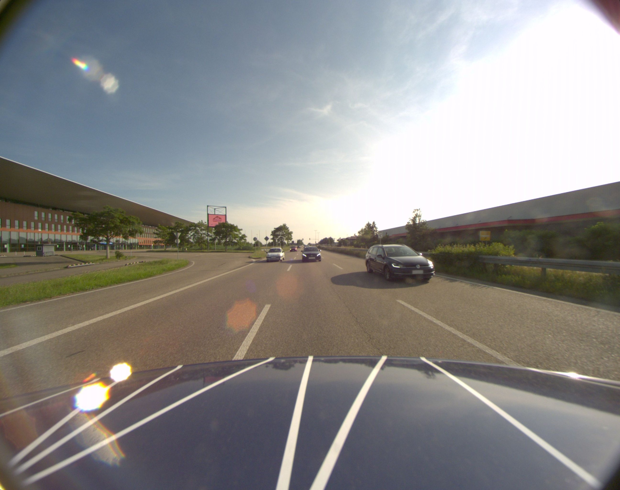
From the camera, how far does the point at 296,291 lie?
811 cm

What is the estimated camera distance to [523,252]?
29366mm

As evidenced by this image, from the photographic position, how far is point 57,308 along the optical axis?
22.4 feet

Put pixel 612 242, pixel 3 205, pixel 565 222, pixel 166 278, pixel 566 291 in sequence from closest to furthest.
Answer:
pixel 566 291, pixel 166 278, pixel 612 242, pixel 565 222, pixel 3 205

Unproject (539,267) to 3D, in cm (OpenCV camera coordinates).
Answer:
(741, 65, 705)

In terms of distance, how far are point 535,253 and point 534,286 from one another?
96.4ft

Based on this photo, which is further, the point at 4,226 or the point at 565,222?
the point at 4,226

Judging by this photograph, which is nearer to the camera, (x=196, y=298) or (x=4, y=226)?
(x=196, y=298)

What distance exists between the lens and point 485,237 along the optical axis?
2873 centimetres

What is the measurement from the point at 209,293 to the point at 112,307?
2.72 metres

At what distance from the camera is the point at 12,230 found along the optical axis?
70894 mm

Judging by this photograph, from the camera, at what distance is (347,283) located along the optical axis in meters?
9.33

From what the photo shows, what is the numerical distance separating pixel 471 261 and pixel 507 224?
38636mm

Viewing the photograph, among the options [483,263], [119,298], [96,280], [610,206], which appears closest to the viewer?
[119,298]

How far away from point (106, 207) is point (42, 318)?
4188 cm

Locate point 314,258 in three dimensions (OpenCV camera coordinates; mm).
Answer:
(304, 1087, 22156)

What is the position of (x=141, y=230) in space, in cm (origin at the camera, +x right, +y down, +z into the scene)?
(-2999, -292, 3840)

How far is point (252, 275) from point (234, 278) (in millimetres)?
1061

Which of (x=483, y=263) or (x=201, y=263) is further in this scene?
(x=201, y=263)

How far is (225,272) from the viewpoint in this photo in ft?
48.9

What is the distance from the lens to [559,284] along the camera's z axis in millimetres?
6619

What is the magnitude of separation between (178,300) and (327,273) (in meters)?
7.72

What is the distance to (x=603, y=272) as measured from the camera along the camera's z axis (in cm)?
559
